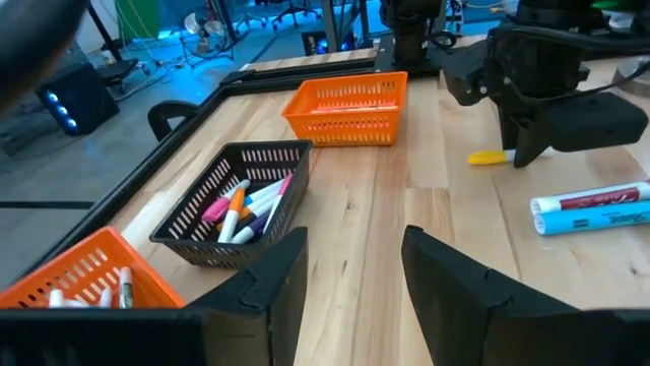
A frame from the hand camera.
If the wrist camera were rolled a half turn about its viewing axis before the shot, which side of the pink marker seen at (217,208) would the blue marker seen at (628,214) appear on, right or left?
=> Left.
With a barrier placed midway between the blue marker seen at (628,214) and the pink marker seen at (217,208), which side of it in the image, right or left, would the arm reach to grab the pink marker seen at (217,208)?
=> Left.
